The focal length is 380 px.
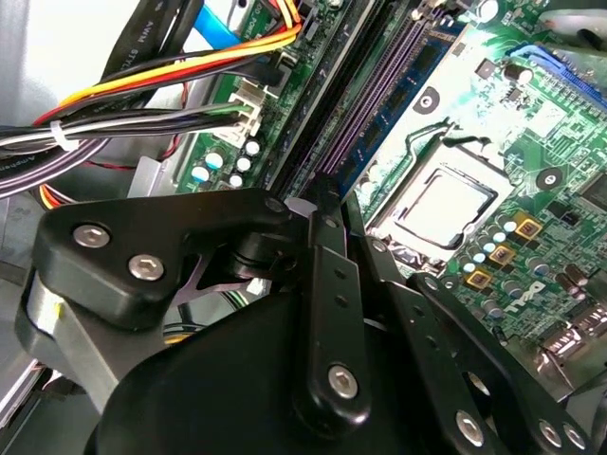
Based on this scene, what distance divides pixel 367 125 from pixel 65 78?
0.140m

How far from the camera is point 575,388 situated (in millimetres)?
196

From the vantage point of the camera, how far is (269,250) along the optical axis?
11.1 centimetres

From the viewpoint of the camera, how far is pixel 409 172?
0.174 m

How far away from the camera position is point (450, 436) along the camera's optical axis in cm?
6.4

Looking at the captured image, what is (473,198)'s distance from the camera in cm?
17.8

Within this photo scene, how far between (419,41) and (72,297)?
5.59 inches

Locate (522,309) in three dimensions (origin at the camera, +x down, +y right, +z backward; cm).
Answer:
(5.1, 13.1, -22.2)

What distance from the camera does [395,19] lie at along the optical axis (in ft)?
0.459

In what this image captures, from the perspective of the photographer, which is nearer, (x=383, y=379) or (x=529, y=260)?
(x=383, y=379)

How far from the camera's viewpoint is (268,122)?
0.162m

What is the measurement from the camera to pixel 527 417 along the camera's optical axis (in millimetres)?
82

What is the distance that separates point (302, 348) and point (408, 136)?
0.403 ft

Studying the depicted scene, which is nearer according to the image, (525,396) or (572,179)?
(525,396)

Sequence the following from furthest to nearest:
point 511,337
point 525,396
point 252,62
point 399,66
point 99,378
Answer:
point 511,337 → point 399,66 → point 252,62 → point 525,396 → point 99,378

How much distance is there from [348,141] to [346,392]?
0.121 m

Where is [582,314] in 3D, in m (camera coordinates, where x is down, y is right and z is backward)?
(0.053, 0.165, -0.219)

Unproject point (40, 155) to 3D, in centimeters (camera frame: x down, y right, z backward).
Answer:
(-2.2, -8.4, -11.9)

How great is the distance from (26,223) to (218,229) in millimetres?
112

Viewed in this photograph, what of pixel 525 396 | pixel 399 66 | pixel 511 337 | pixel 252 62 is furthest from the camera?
pixel 511 337

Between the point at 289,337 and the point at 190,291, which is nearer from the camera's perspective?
the point at 289,337

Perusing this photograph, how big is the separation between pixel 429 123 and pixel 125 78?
0.120 m

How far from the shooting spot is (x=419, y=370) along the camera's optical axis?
0.077 metres
